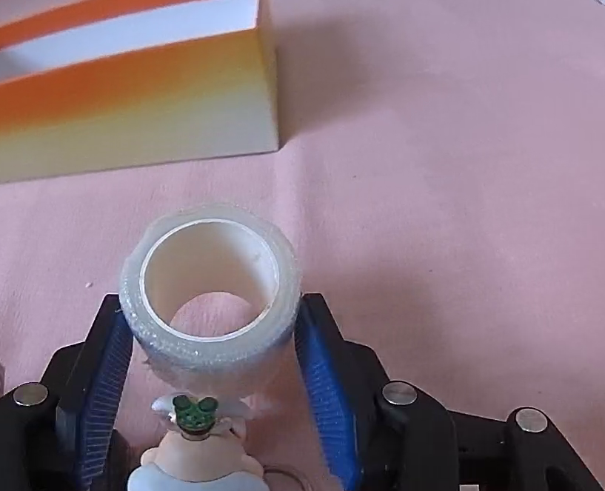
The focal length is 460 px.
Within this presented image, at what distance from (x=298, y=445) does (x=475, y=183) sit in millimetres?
130

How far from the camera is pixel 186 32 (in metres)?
0.282

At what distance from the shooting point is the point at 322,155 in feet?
0.694

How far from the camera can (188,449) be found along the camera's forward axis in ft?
0.318

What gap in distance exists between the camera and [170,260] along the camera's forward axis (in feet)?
0.365

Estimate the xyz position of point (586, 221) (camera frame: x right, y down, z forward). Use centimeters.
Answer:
(12.3, -0.6, 16.8)

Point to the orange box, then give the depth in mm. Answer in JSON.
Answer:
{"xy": [94, 123], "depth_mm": 199}

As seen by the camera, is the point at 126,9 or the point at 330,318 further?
the point at 126,9

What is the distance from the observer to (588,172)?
185mm

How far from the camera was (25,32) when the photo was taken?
0.883 ft

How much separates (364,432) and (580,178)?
17.4 centimetres

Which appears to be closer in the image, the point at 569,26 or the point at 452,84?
the point at 452,84

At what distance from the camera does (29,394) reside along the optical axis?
69 millimetres

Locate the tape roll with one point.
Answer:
[209,293]

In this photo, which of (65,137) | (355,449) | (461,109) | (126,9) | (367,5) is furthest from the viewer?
(367,5)

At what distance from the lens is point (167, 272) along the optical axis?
0.113 m

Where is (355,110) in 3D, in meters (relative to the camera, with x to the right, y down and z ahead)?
(0.030, -0.070, 0.233)

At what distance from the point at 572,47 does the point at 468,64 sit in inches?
3.68

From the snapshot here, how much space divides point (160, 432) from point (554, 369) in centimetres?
12.9
